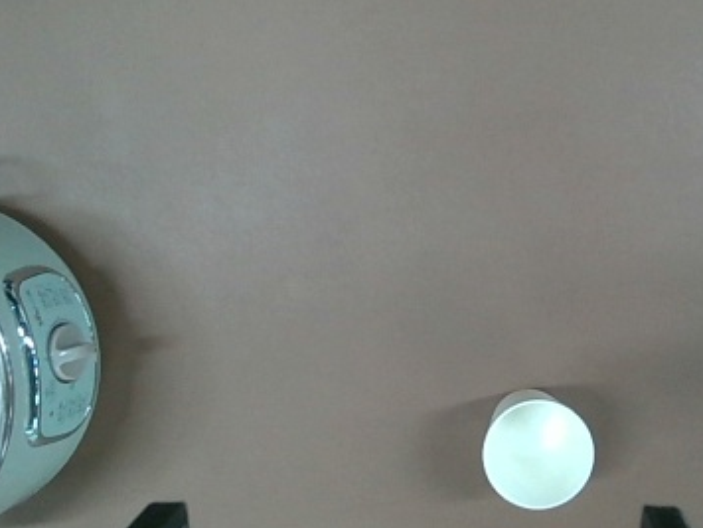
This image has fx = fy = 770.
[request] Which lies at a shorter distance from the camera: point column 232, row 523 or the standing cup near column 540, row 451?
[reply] the standing cup near column 540, row 451
